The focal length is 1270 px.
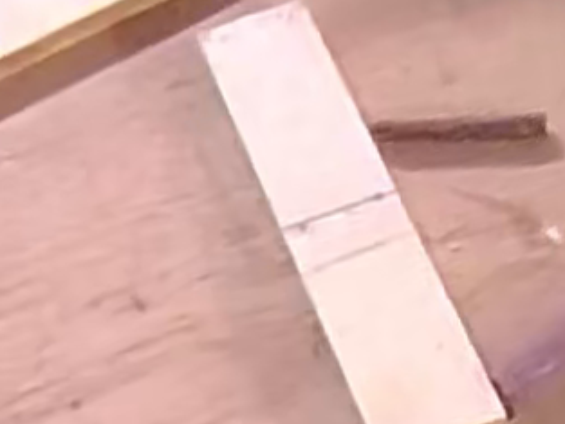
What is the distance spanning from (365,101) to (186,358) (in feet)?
0.613

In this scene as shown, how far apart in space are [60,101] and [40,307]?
0.132m

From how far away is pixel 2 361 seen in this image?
2.235 feet

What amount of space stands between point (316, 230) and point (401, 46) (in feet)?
0.449

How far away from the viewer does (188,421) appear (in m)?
0.653

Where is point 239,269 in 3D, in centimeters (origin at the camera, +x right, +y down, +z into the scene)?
(-2.3, 3.2, 69.8)

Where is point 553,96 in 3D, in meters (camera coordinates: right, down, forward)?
(0.154, -0.066, 0.715)

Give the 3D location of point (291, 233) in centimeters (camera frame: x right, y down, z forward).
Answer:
(0.5, 1.2, 68.7)

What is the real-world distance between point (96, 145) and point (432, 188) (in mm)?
192

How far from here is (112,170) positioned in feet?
2.387

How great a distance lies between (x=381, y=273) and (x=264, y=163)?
9.4 cm

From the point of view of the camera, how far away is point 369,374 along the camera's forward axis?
2.133 ft

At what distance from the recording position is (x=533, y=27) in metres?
0.744

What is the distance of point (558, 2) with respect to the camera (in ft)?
2.467

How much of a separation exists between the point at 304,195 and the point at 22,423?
18.9 centimetres

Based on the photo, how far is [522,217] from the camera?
68.7cm

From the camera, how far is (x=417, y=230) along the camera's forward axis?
0.690 m

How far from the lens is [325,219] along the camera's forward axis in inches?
27.12
